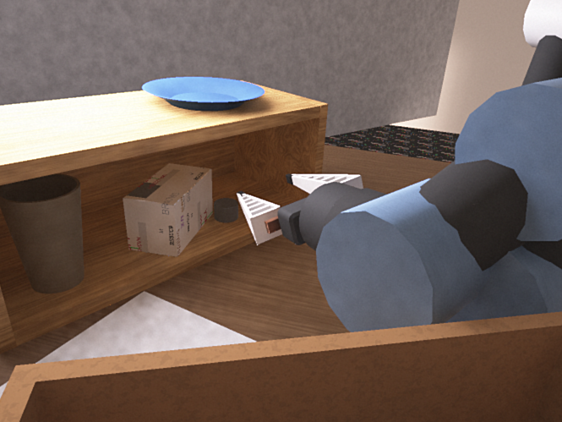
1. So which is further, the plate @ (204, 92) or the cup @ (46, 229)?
The plate.
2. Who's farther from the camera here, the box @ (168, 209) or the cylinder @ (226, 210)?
The cylinder.
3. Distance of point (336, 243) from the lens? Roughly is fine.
30 cm.
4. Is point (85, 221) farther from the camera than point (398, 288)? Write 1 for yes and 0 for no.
1
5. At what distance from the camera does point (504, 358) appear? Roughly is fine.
25 cm.
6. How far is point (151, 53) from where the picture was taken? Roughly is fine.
274 cm.
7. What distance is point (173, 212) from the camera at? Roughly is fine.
55 cm.
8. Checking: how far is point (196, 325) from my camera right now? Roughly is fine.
49 cm.
